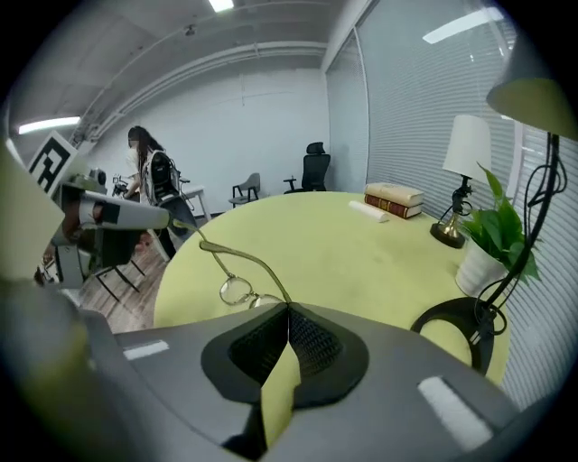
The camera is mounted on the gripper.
As seen in the photo, which lies farther from the camera: the surface at column 346, row 291 or the surface at column 200, row 283?
the surface at column 200, row 283
As seen in the photo, which lies farther from the camera: the surface at column 298, row 171 or the surface at column 386, row 244?
the surface at column 298, row 171
As seen in the photo, which lies farther from the camera: the surface at column 341, row 284 or the surface at column 353, row 172?
the surface at column 353, row 172
I'm wondering how far the surface at column 386, row 244 is from the surface at column 298, row 171.
approx. 232.7 cm
What's the camera depth reading for the surface at column 264, row 192?
approx. 253.6 cm
In three-dimensional space, how far apart are the surface at column 200, row 283 and the surface at column 353, row 172?
approx. 165.2 cm
